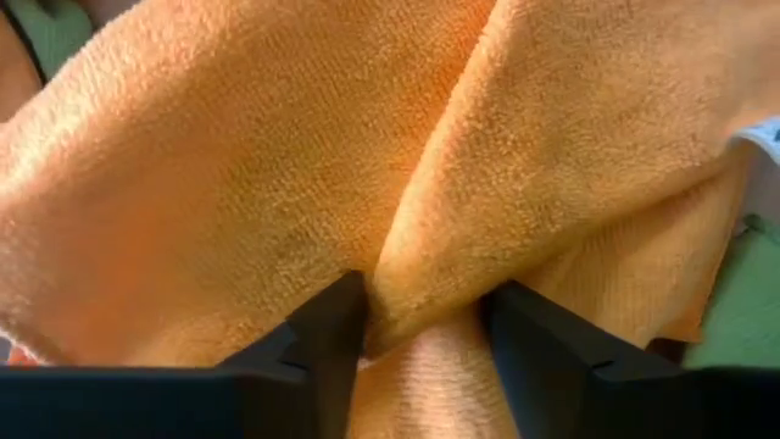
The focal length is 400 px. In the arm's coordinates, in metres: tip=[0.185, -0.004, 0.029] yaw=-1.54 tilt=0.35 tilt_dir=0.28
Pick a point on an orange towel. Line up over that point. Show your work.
Orange towel: pixel (367, 183)
Spot straight below the gripper: (429, 291)
Offset right in the image: about -0.016 m
Offset up in the image: about 0.030 m
Image right, in the arm's axes = (cos(yaw), sin(yaw)) = (cos(-1.54), sin(-1.54)) = (0.031, -1.000)
Image up, in the arm's axes = (-sin(yaw), cos(yaw)) = (1.000, 0.031)
Move = offset right * image right + offset up * image up = -0.016 * (0.031, -1.000) + 0.030 * (1.000, 0.031) = (0.030, 0.017) m
Target = tip + move = (0.185, -0.004) + (0.030, 0.017) = (0.215, 0.013) m
Length of the move = sqrt(0.030^2 + 0.017^2) = 0.034 m
Lined up to begin with (within 0.02 m)? 0.034 >= 0.02, so no
